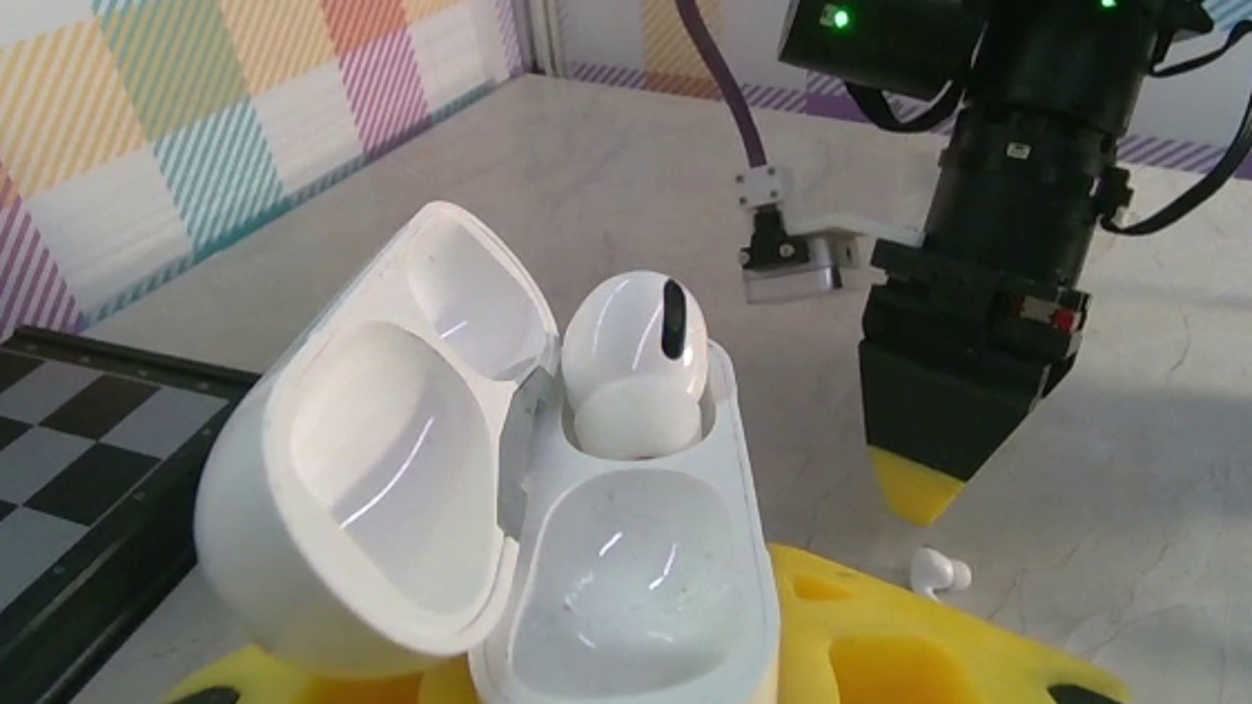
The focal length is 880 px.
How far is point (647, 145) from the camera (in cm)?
71.3
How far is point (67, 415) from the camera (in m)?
0.41
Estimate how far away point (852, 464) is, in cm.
40.3
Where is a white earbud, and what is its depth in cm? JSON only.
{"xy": [633, 344], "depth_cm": 8.5}
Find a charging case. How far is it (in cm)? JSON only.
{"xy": [406, 515], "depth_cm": 6.1}
